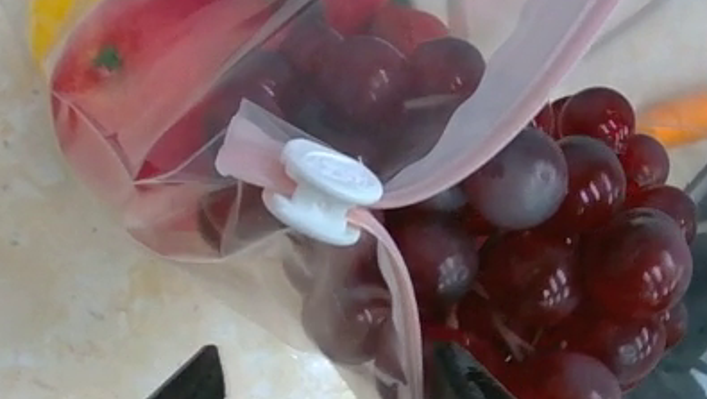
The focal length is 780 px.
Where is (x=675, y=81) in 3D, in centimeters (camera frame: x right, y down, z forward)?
(22.2, -8.1, 54.7)

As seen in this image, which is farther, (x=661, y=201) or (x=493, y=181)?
(x=661, y=201)

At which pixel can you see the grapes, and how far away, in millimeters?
(571, 262), 160 millimeters

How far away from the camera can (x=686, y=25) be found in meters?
0.559

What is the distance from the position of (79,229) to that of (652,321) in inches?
10.80

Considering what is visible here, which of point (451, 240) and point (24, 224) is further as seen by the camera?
point (24, 224)

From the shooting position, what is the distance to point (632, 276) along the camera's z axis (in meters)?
0.156

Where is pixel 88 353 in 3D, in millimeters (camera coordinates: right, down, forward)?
(-123, 71, 351)

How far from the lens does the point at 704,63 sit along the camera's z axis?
22.10 inches

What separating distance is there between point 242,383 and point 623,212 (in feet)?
0.848

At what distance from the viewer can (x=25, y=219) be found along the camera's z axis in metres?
0.349

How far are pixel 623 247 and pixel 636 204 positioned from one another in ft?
0.051

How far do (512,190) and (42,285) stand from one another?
0.264 meters

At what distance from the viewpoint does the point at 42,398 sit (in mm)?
339

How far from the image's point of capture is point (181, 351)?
0.370 m

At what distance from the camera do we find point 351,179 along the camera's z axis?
12.5cm

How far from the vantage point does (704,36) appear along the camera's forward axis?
0.565 meters
